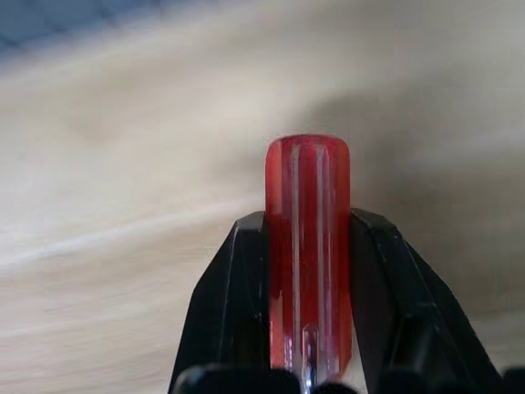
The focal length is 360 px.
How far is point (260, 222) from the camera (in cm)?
9.1
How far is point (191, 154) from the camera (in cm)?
15.5
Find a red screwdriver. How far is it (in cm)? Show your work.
Position in the image: (308, 245)
Opposite edges: (307, 134), (309, 388)
Size in pixels = √((309 − 307)² + (388 − 134)²) = 254 px
Real size ≈ 6.6 cm
Distance from the camera = focal length × real size ÷ size in pixels = 360 × 6.6 ÷ 254 = 9.4 cm
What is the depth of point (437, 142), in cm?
13.2
